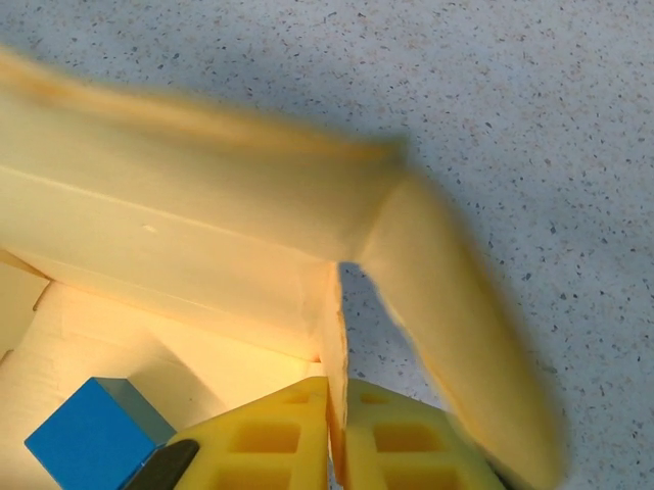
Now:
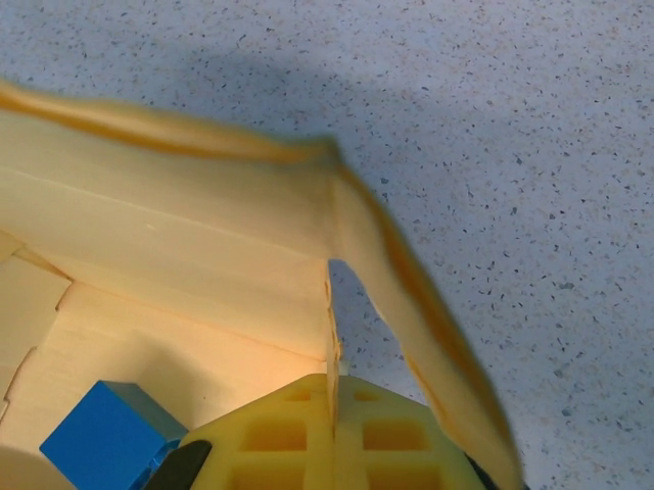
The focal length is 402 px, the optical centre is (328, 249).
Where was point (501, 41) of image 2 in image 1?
[585, 104]
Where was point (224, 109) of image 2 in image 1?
[287, 77]
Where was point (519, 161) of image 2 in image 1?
[553, 230]
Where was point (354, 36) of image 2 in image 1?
[439, 49]
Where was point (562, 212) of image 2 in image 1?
[575, 296]
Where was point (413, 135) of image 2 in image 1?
[458, 166]
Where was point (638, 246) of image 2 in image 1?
[639, 359]
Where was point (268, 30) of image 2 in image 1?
[359, 15]
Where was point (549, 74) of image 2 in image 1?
[621, 154]
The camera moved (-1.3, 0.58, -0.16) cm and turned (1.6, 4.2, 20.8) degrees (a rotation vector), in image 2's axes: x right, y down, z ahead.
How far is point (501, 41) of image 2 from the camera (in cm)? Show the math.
In image 1: (585, 104)
Lens distortion: small
Corrected for the turn = (585, 104) rotated by (-1.6, -4.2, -20.8) degrees = (481, 49)
Shift in x = 481 − 501 = -20 px
Pixels from centre = 481 − 328 = 153 px
Depth = (focal length × move right − pixels from centre × move ahead) / shift = (402 × (-1.3) − 153 × (-0.16)) / (-20) = (-522.6 − (-24.48)) / (-20) = -498.12 / (-20) = 24.9 cm
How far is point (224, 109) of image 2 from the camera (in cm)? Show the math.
In image 1: (287, 77)
Lens distortion: small
Corrected for the turn = (287, 77) rotated by (-1.6, -4.2, -20.8) degrees = (201, 118)
Shift in x = 201 − 224 = -23 px
Pixels from centre = 201 − 328 = -127 px
Depth = (focal length × move right − pixels from centre × move ahead) / shift = (402 × (-1.3) − (-127) × (-0.16)) / (-23) = (-522.6 − 20.32) / (-23) = -542.92 / (-23) = 23.6 cm
